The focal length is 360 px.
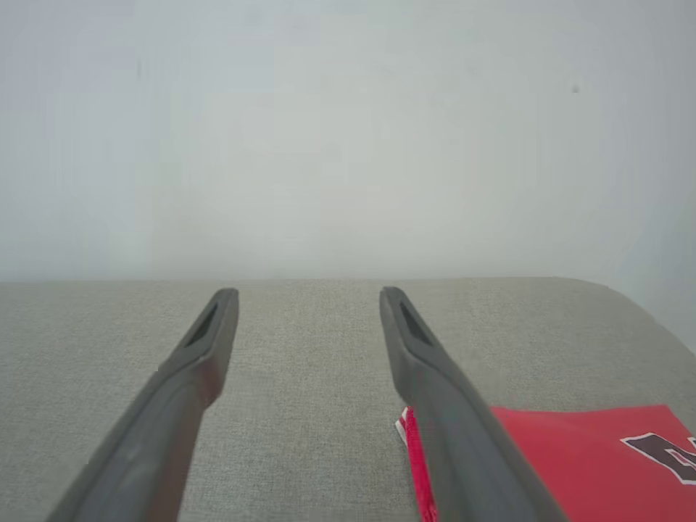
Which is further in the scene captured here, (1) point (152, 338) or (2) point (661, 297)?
(2) point (661, 297)

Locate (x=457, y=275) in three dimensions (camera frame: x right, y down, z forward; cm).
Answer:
(17.9, 2.3, 59.7)

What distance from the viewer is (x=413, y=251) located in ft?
1.886

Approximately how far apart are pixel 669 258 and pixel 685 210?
0.083 meters

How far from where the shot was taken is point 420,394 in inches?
3.07

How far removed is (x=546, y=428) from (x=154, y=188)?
549mm

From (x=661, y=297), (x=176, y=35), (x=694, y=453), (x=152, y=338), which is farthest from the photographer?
(x=661, y=297)

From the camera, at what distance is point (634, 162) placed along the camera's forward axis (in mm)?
508

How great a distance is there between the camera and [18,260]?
1.879 feet

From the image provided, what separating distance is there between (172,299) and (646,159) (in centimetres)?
64.9

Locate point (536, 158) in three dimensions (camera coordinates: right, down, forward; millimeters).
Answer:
(258, -141, 503)

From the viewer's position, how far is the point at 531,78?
0.451 meters

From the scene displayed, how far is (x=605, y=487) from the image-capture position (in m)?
0.200

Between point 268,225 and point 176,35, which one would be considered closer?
point 176,35

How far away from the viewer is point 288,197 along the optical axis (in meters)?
0.526

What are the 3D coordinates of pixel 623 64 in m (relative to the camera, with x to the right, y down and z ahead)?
(0.337, -0.240, 0.444)

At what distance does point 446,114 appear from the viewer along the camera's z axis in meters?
0.471

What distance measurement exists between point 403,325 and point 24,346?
0.404 m

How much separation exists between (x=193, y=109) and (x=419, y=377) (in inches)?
19.53

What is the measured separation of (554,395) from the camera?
296 mm

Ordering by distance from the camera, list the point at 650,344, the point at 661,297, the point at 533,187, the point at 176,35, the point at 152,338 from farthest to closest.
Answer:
1. the point at 661,297
2. the point at 533,187
3. the point at 176,35
4. the point at 650,344
5. the point at 152,338

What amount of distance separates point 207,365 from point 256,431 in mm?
206

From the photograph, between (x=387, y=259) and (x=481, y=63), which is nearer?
(x=481, y=63)
